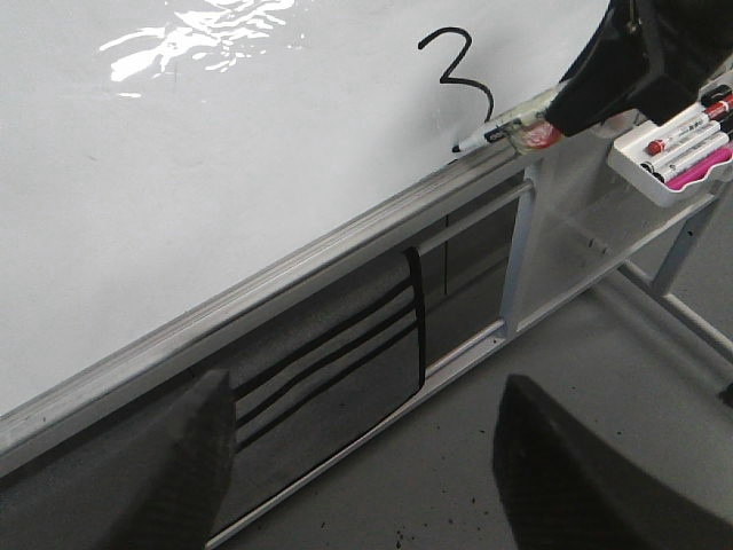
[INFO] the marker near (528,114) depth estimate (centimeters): 34.4
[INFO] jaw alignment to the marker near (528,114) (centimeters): 10.2 to the right, then 3.0 up
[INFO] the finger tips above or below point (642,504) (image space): above
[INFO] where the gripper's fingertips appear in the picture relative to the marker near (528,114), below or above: below
